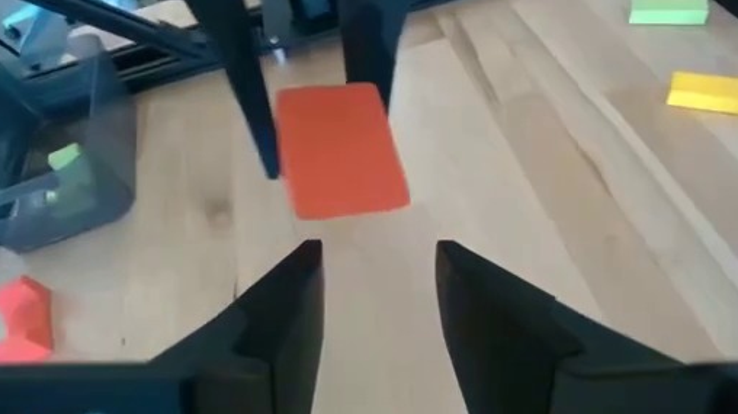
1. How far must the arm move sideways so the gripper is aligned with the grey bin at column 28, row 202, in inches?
Maybe 10.3 inches left.
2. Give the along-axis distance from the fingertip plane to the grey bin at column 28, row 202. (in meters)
About 0.248 meters along the axis.
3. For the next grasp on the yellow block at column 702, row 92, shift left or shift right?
For the yellow block at column 702, row 92, it's right.
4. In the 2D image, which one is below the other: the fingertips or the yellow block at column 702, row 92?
The fingertips appear below the yellow block at column 702, row 92 in the 2D image.
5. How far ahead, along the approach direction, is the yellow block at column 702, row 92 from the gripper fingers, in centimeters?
26.8 centimeters.
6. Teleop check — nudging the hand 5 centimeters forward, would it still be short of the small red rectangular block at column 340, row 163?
no
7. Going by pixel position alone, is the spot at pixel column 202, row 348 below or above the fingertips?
The spot at pixel column 202, row 348 appears below the fingertips in the photo.
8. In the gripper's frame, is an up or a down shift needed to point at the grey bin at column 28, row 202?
Shift down.
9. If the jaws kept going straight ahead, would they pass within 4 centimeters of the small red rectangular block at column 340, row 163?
yes
